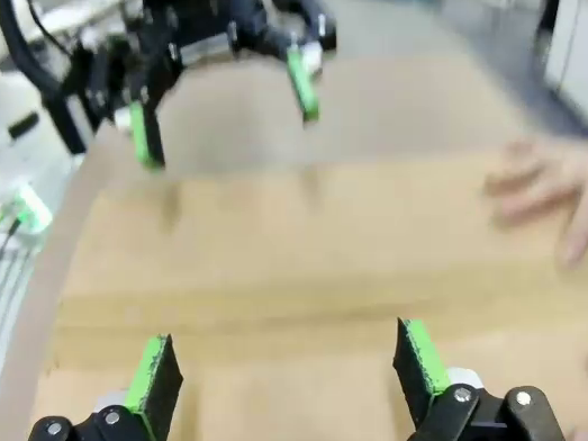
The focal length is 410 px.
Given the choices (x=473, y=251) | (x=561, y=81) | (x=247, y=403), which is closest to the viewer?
(x=247, y=403)

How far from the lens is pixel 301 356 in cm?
16.7

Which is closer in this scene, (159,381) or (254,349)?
(159,381)

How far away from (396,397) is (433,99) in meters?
0.475

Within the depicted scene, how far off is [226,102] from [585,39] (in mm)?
2263

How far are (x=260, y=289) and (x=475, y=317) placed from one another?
0.335 ft

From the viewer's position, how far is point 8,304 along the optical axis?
1.405ft

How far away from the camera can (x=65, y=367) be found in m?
0.162

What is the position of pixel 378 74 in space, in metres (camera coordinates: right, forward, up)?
(0.130, 0.594, 0.224)

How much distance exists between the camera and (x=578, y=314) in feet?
0.546

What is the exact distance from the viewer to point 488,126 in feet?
1.559

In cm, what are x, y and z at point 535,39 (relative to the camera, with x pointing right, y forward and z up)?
(199.6, 273.6, 149.9)

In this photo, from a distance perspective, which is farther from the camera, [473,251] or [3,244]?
[3,244]

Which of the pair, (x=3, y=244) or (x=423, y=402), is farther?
(x=3, y=244)

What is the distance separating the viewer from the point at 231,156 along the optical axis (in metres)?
0.461

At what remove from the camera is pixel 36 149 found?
0.426 metres

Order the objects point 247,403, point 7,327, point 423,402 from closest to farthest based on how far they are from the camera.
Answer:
point 423,402 → point 247,403 → point 7,327

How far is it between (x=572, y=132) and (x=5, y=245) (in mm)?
2397

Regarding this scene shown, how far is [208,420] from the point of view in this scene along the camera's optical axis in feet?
0.484

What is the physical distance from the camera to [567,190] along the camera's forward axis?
216mm

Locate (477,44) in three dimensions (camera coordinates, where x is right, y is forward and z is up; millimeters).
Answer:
(1386, 2683, 1332)

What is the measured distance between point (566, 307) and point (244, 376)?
0.524 feet

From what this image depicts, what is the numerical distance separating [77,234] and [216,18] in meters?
0.256
